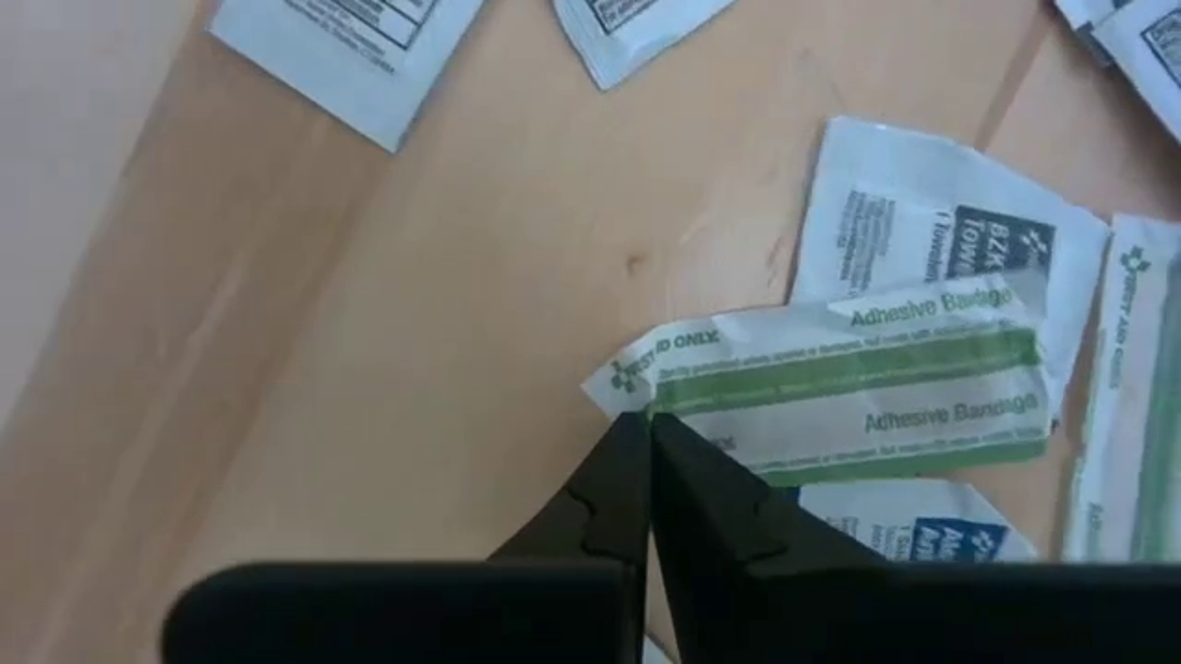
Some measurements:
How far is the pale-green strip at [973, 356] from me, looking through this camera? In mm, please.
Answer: 105 millimeters
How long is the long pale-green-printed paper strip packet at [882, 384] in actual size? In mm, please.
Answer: 70 millimeters
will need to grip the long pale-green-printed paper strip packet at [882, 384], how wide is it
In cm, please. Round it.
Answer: 3 centimeters
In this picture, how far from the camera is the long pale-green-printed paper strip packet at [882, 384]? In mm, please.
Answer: 105 millimeters
